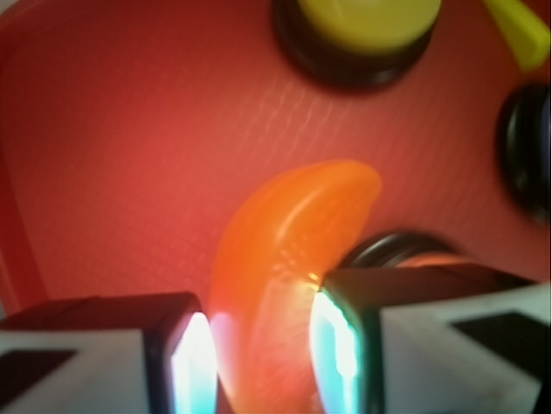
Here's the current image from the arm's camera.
Depth of the yellow-topped button at column 366, row 19 from the viewer in mm? Leave out the unit.

121

What's the range from the camera to point column 174, row 138 in mm? Leave out the unit.

153

what depth is point column 373, row 68 at
(Unit: mm) Leave out the unit.

138

Is point column 98, row 95 less than 200 mm out from the lens?

Yep

Give me the depth of point column 29, row 223. (Unit: mm) Leave out the unit.

152

Depth to point column 68, row 211, please. (Unit: mm) Leave out the unit.

152

